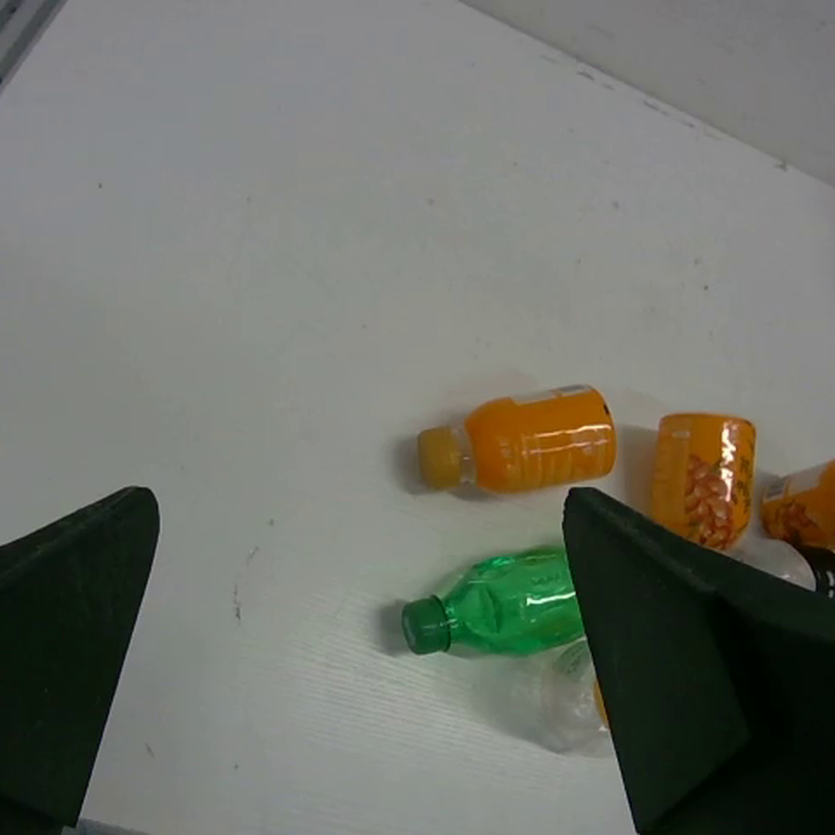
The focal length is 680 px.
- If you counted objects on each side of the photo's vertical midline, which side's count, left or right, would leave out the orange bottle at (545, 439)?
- left
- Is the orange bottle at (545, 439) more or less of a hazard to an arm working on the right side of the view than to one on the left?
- more
